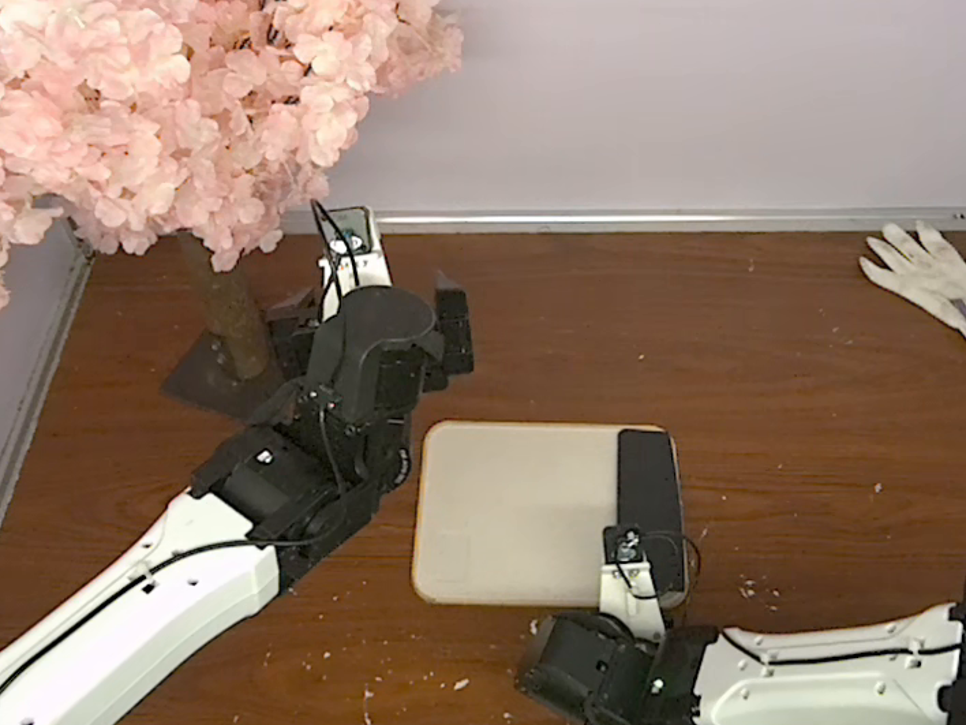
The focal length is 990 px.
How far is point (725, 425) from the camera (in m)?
1.035
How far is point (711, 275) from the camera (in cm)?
119.0
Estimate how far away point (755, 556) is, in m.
0.956
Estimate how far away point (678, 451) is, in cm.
102.3
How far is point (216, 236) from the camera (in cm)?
83.0
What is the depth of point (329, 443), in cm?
56.3
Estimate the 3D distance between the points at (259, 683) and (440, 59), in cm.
57.6
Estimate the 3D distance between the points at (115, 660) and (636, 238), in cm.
87.7
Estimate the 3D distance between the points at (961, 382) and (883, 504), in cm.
18.9
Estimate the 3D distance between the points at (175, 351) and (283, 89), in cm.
48.9
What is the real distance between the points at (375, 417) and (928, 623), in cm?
31.7
